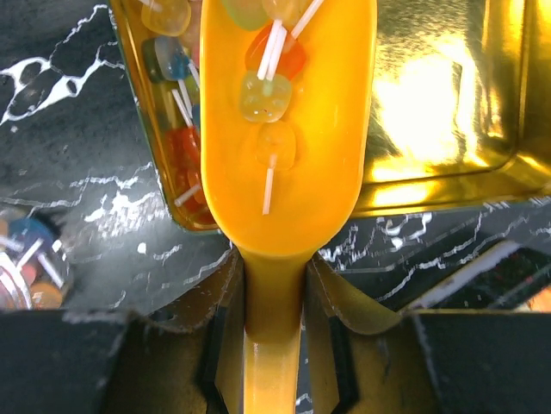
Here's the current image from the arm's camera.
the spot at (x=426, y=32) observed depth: 22 centimetres.
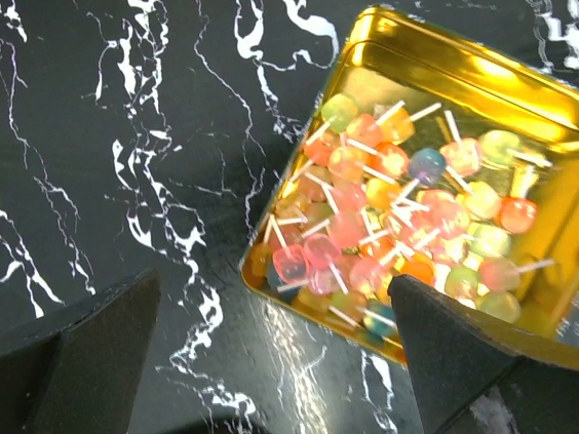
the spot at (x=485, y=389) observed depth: 7 centimetres.
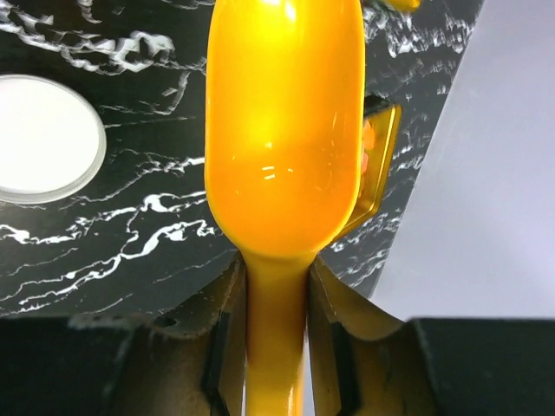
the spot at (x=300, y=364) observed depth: 13 centimetres.
